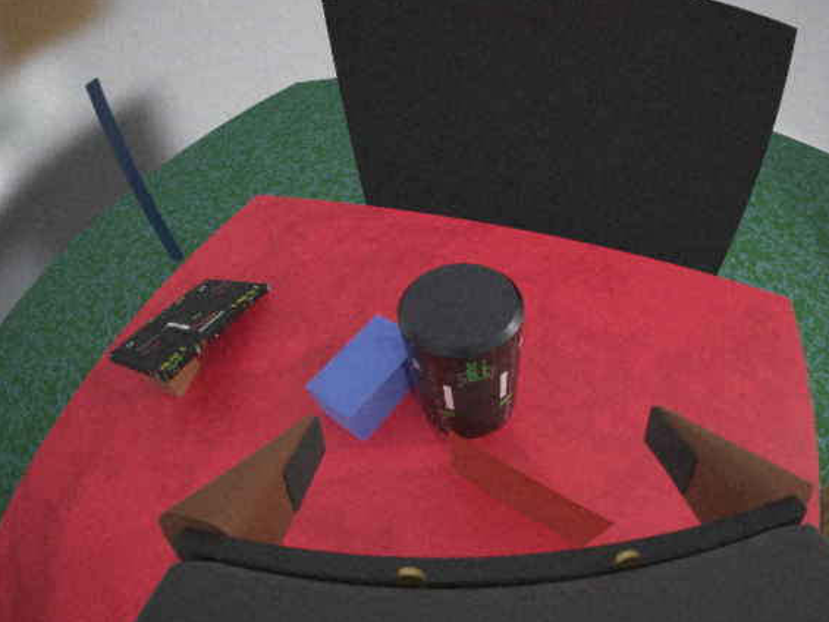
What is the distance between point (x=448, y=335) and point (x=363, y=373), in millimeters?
103mm
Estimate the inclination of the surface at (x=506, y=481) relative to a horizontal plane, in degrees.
90°
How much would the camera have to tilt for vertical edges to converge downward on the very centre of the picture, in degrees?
44°
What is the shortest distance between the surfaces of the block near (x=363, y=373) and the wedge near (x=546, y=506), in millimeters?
73mm
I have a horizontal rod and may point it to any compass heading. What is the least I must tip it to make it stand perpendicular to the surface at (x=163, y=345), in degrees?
72°
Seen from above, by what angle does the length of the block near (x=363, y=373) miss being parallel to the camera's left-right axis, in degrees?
51°
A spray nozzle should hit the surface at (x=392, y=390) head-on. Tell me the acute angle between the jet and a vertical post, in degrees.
90°
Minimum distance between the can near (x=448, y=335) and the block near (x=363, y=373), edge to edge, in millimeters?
7mm
